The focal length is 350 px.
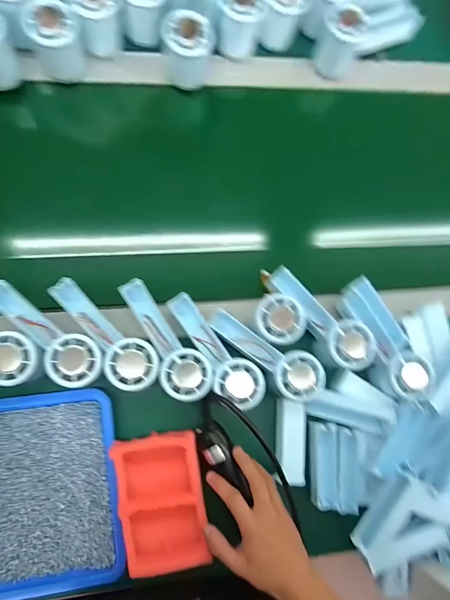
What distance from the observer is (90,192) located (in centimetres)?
81.3

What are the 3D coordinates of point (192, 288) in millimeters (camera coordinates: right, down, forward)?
(-86, -21, 915)

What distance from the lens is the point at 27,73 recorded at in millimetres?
491

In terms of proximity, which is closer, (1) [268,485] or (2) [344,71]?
(1) [268,485]

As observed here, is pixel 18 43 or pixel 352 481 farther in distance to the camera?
pixel 18 43

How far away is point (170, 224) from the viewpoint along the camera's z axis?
3.019ft

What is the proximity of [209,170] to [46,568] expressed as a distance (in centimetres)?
83.9

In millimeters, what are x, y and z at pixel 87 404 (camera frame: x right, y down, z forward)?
(-162, 125, 389)

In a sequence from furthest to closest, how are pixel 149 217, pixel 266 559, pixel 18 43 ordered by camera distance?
pixel 149 217
pixel 18 43
pixel 266 559

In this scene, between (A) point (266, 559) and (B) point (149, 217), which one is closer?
(A) point (266, 559)

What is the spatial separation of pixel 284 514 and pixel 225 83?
59.7cm

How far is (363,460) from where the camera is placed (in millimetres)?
408

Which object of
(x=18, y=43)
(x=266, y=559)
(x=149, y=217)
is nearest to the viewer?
(x=266, y=559)

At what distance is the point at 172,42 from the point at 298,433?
19.94 inches

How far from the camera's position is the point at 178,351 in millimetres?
383

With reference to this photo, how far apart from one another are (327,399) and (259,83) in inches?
18.69

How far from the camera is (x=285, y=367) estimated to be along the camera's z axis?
0.389 metres

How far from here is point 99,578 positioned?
34.3 centimetres

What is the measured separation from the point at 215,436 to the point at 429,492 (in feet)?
0.842

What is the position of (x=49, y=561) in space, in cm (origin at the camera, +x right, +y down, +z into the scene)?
(-19.7, 29.4, 34.2)

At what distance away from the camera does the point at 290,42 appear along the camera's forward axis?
1.868 feet

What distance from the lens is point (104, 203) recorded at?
0.840m

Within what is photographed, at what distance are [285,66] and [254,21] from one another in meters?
0.075
